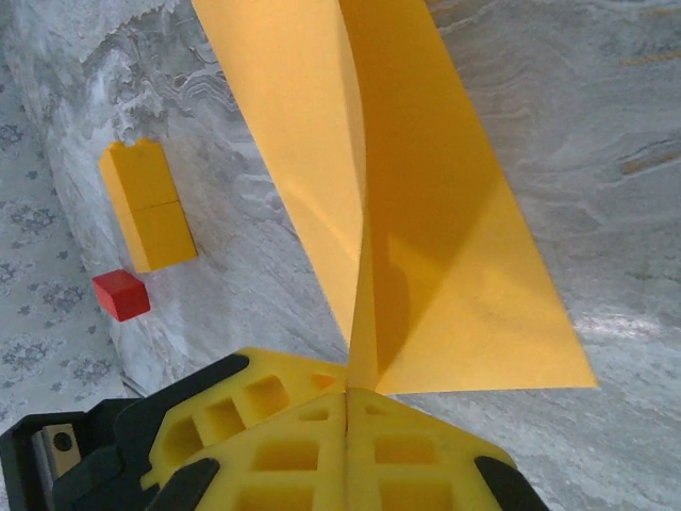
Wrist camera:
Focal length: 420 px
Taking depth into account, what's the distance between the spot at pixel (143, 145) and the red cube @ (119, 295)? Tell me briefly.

approx 18 cm

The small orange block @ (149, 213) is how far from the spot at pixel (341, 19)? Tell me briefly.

The distance is about 18 cm.

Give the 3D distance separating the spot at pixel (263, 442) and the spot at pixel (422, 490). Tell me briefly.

They're about 3 cm apart.

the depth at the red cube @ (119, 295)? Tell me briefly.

Roughly 38 cm.

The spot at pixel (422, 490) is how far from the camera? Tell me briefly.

Around 6 cm.

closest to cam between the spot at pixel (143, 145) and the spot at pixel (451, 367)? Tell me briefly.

The spot at pixel (451, 367) is nearer.

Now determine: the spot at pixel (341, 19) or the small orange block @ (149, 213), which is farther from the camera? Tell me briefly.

That's the small orange block @ (149, 213).

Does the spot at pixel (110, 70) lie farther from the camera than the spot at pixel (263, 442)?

yes

